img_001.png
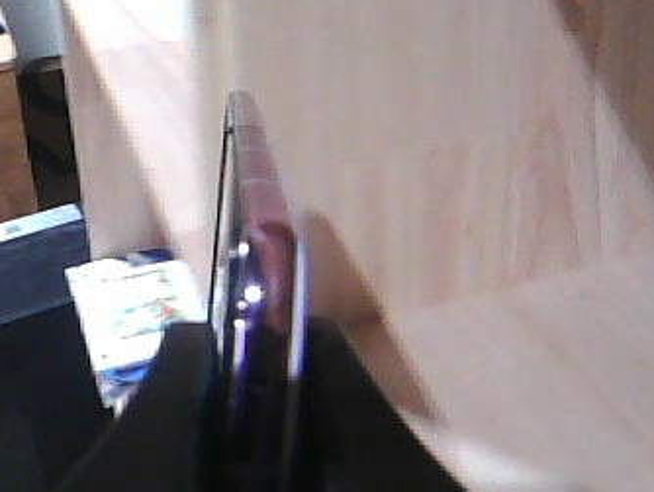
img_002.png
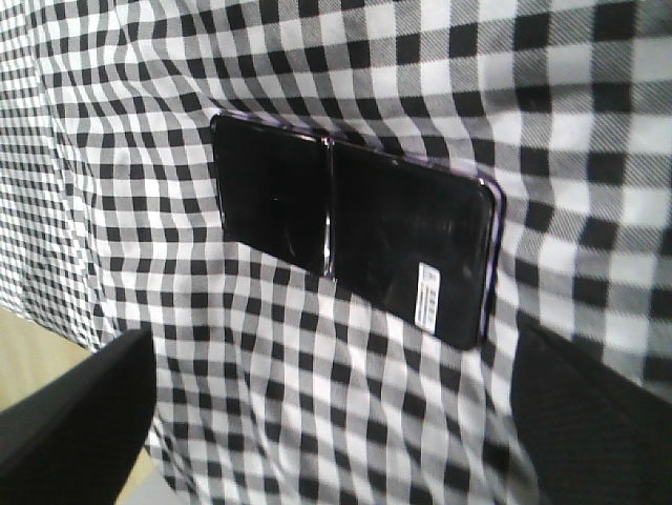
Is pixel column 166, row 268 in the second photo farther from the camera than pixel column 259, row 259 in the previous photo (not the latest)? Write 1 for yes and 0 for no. 1
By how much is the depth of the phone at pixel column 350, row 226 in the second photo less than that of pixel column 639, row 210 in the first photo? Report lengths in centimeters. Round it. 18 centimeters
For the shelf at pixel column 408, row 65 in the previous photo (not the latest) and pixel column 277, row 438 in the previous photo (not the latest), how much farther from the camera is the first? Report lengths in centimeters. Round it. 24 centimeters
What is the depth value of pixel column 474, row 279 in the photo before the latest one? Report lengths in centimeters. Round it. 40 centimeters
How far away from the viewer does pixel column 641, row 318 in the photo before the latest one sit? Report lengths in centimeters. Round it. 40 centimeters
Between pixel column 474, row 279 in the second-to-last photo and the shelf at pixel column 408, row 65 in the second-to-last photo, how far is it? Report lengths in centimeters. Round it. 10 centimeters
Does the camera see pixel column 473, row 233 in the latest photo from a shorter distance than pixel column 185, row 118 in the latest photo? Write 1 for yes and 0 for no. 1
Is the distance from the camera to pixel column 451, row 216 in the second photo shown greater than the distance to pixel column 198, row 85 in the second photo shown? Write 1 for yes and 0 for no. 0
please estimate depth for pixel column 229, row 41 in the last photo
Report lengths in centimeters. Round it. 23 centimeters
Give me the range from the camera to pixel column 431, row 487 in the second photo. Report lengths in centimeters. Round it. 23 centimeters
